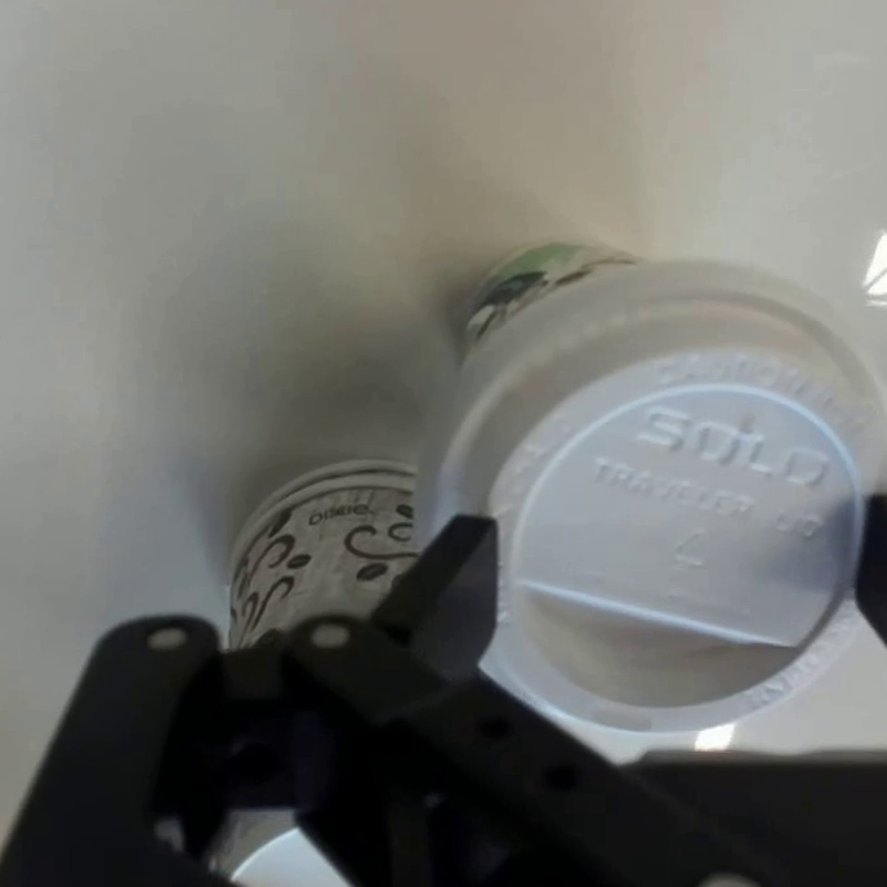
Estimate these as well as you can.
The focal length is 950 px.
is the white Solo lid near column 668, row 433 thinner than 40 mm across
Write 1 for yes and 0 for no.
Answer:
0
